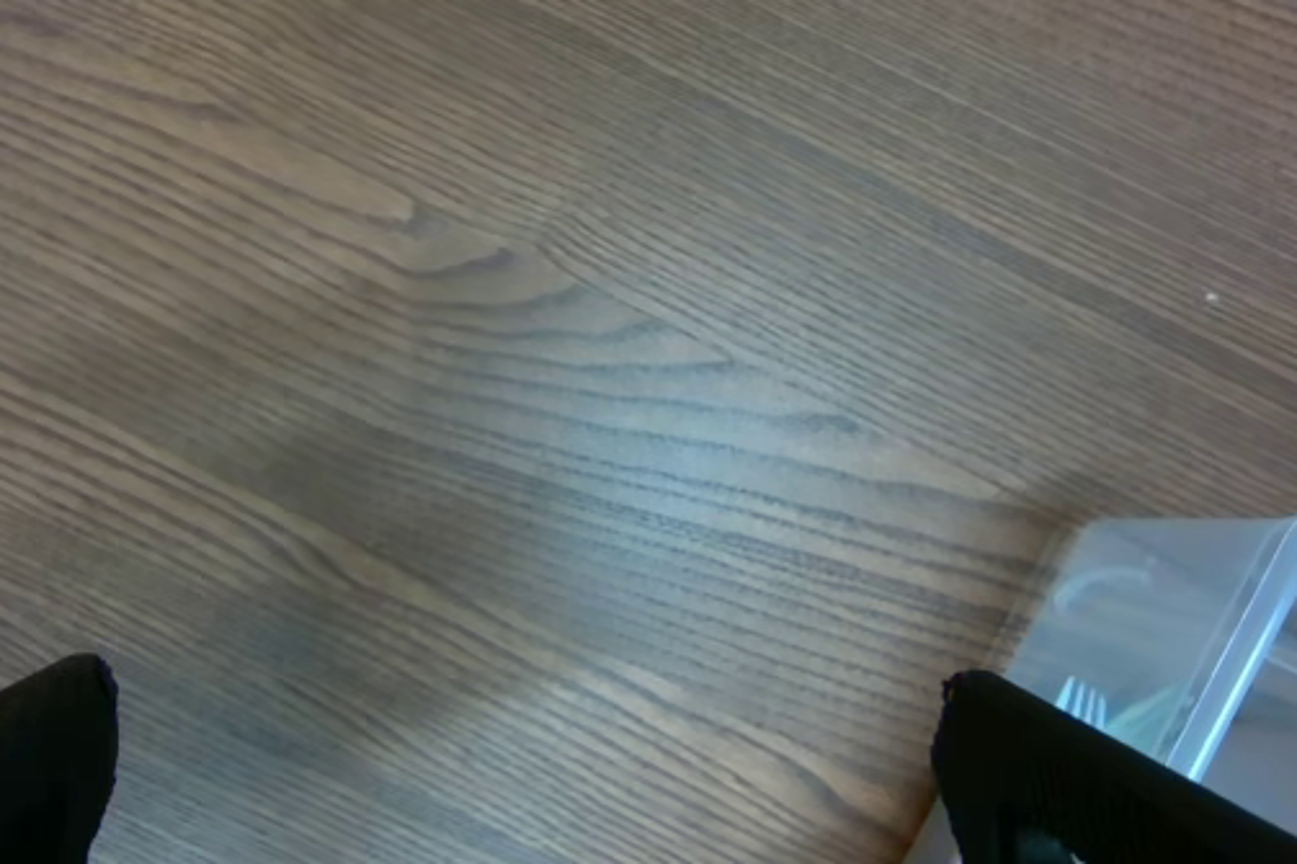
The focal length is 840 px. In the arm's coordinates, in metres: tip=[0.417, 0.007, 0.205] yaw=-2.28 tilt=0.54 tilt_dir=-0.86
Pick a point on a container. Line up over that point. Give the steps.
Container: pixel (1192, 628)
Spot straight below the gripper: (480, 542)
Gap right in the image ~ 0.205 m
Gap up in the image ~ -0.019 m
Image right, in the arm's axes = (cos(yaw), sin(yaw)) = (cos(-2.28), sin(-2.28)) = (-0.651, -0.759)
Image up, in the arm's axes = (-sin(yaw), cos(yaw)) = (0.759, -0.651)
Move = gap right * image right + gap up * image up = 0.205 * (-0.651, -0.759) + (-0.019) * (0.759, -0.651) = (-0.148, -0.143) m
Target = tip + move = (0.417, 0.007) + (-0.148, -0.143) = (0.269, -0.136) m
Distance to move = sqrt((-0.148)**2 + (-0.143)**2) = 0.206 m
Already lined up (within 0.02 m)? 0.206 >= 0.02, so no
